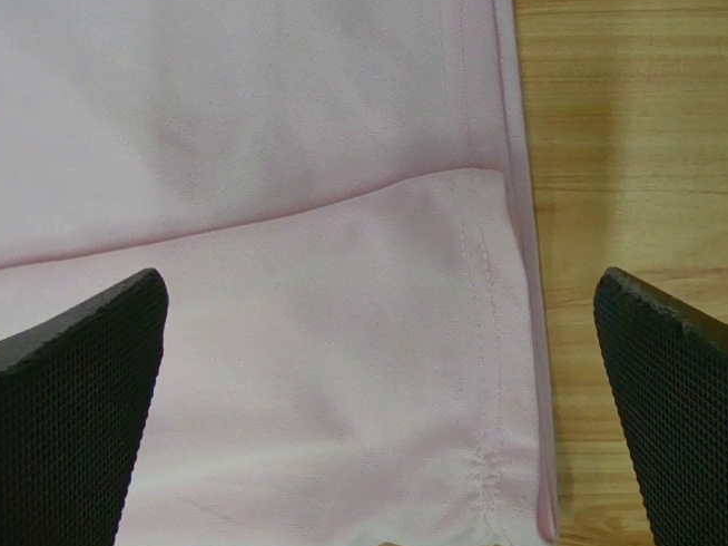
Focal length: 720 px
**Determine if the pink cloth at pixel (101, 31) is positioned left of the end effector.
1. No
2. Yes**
2

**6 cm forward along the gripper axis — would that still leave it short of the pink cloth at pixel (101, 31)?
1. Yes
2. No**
1

